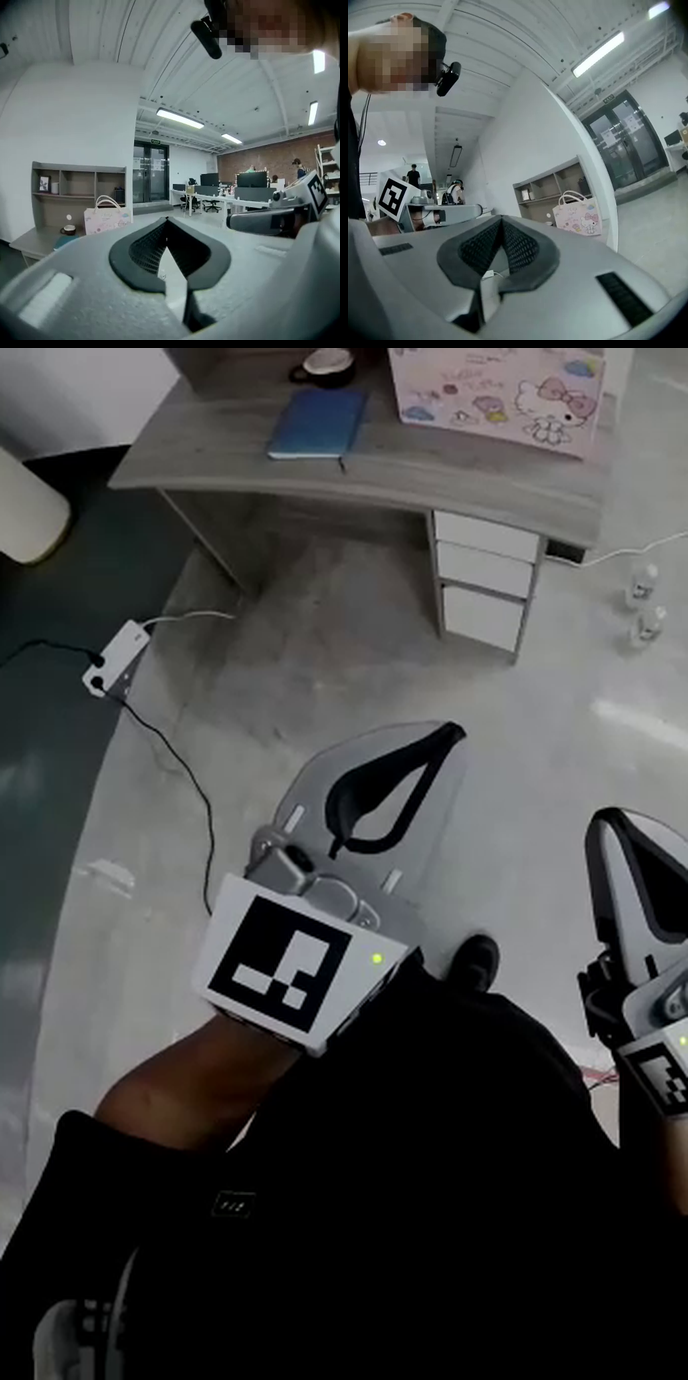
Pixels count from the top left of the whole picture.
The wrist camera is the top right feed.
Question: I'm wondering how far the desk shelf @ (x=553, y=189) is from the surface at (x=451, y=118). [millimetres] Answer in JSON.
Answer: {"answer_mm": 2214}

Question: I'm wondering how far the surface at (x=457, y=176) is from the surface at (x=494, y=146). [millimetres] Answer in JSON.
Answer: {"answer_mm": 3328}

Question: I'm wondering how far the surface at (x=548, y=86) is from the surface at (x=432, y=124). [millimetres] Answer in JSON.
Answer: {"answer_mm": 2353}

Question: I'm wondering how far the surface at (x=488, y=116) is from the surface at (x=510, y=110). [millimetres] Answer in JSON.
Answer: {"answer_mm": 748}

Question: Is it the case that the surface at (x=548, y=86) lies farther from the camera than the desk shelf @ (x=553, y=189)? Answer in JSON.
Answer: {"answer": true}

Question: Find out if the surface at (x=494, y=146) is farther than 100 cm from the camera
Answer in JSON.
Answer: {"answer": true}

